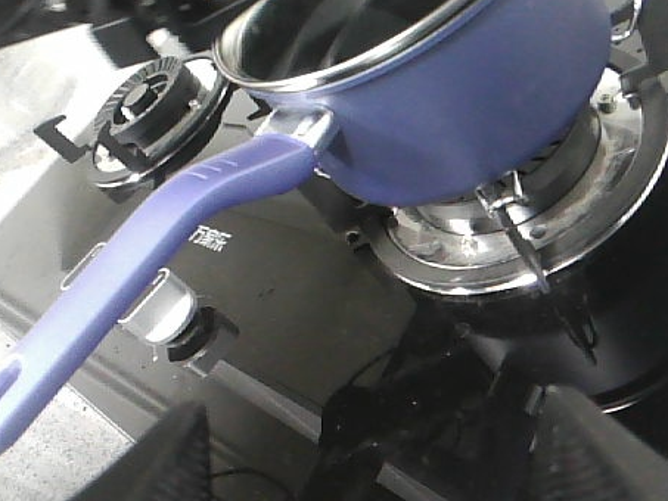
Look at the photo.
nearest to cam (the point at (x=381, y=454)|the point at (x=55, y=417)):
the point at (x=381, y=454)
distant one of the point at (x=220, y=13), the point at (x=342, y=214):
the point at (x=342, y=214)
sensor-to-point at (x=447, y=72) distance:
10.6 inches
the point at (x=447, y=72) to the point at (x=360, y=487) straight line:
7.5 inches
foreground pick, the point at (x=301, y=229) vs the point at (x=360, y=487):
the point at (x=360, y=487)
